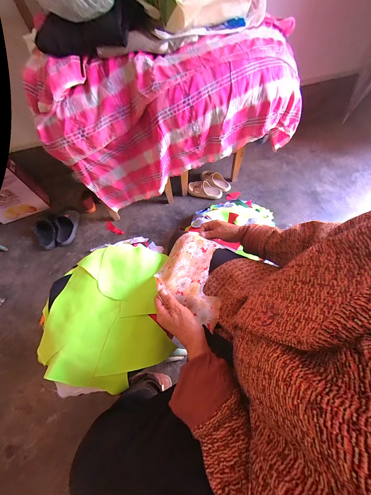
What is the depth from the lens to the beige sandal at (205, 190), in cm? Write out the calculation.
Edges: (187, 187), (222, 192)
True span across the line of sight: about 22.0 cm
Apparent span = sqrt((222 - 187)^2 + (192 - 187)^2) = 35 px
Focal length: about 180 px
Distance = focal length * true span / apparent span = 180 * 22.0 / 35 = 113.1 cm
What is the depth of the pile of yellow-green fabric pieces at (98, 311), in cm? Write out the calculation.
Edges: (111, 245), (111, 395)
True span across the line of sight: about 35.1 cm
Apparent span = 395 - 245 = 150 px
Distance = focal length * true span / apparent span = 180 * 35.1 / 150 = 42.1 cm
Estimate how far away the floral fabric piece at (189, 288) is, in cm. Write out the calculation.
Edges: (198, 232), (198, 322)
True span across the line of sight: about 21.0 cm
Apparent span = 322 - 232 = 90 px
Distance = focal length * true span / apparent span = 180 * 21.0 / 90 = 42.0 cm
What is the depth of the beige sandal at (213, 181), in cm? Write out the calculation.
Edges: (202, 172), (230, 188)
True span across the line of sight: about 21.3 cm
Apparent span = sqrt((230 - 202)^2 + (188 - 172)^2) = 32 px
Distance = focal length * true span / apparent span = 180 * 21.3 / 32 = 119.8 cm
